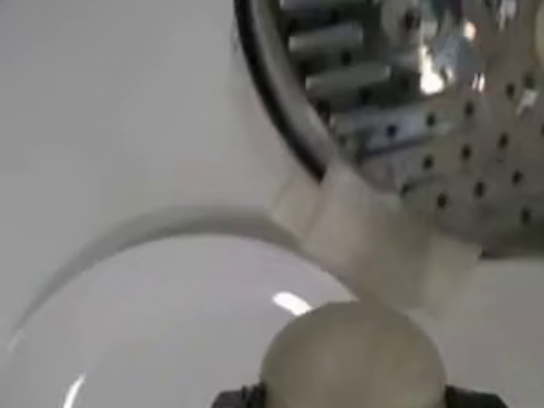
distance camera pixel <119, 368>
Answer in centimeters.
about 42 cm
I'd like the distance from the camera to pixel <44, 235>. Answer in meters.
about 0.43 m
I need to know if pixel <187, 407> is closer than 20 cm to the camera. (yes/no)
no
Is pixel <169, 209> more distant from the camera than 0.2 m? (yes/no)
yes
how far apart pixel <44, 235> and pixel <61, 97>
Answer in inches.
about 4 in
